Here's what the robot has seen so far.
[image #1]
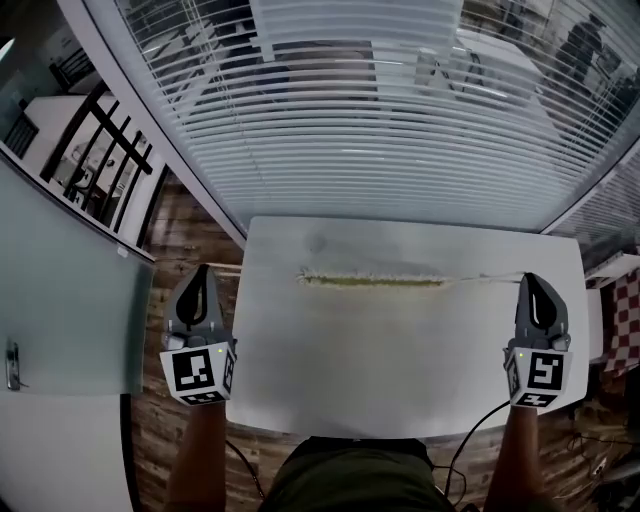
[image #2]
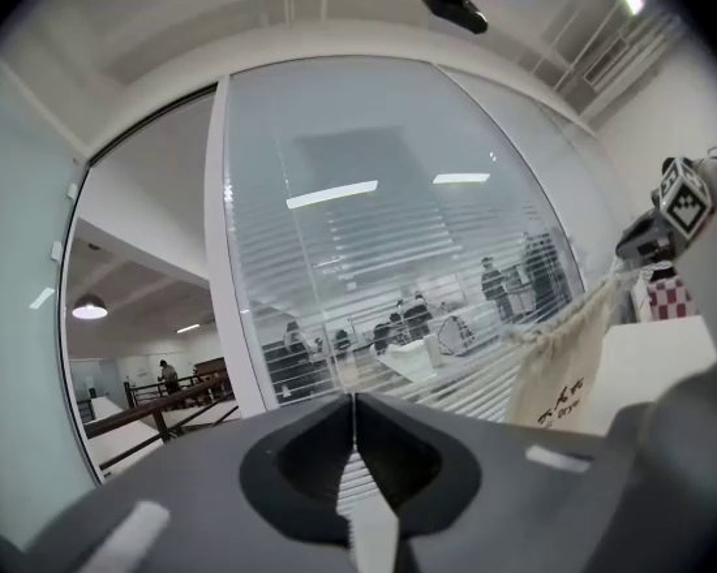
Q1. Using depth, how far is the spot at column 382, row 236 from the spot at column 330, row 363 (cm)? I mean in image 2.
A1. About 30.6 cm.

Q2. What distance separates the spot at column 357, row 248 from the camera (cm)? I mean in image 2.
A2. About 43.6 cm.

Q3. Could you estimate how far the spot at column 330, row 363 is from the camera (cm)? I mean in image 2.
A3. About 37.2 cm.

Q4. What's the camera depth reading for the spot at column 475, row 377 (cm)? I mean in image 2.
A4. About 39.9 cm.

